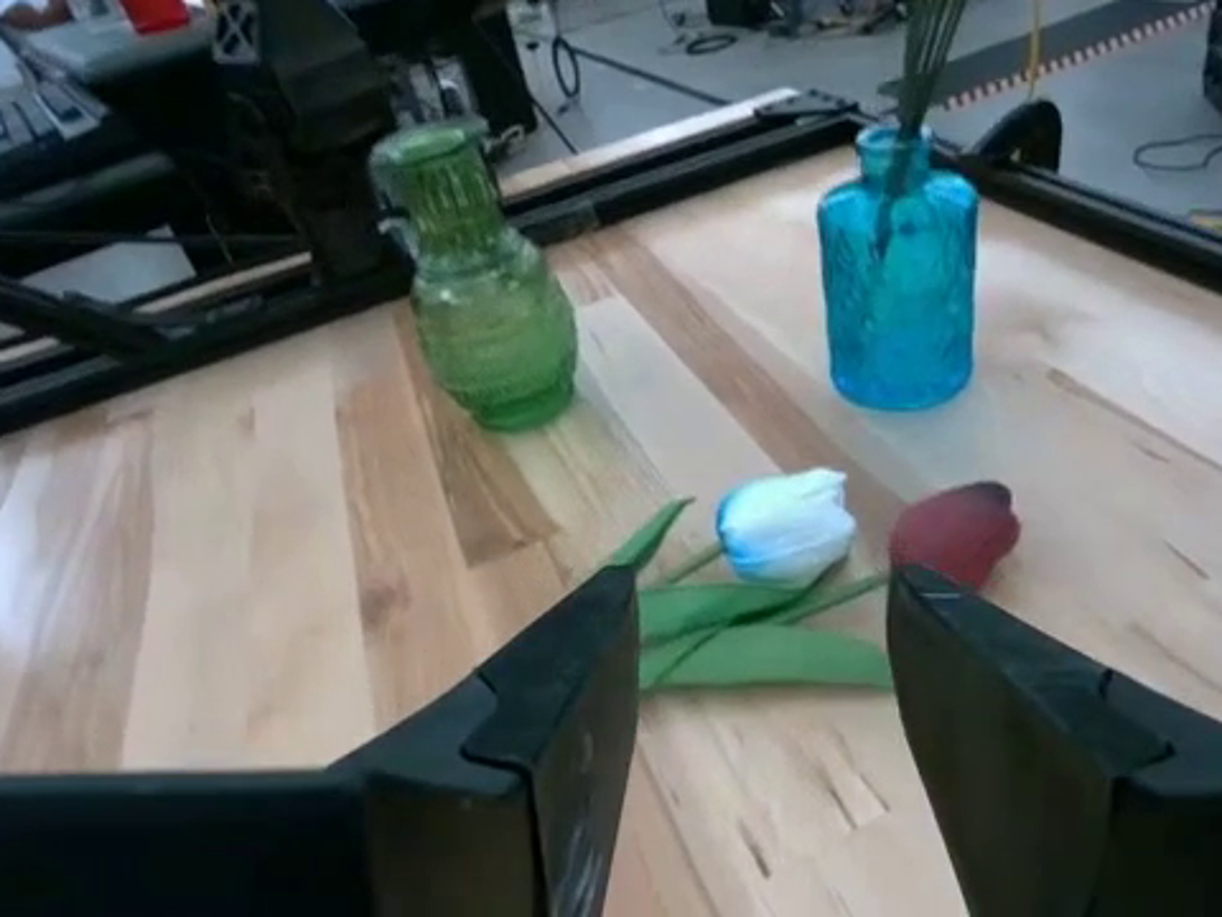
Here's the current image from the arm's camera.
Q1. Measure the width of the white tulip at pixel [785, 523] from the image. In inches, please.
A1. 1.7 inches.

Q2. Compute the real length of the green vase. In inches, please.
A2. 5.3 inches.

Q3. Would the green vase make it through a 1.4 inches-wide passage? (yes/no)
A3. No.

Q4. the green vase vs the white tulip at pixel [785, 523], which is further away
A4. The green vase.

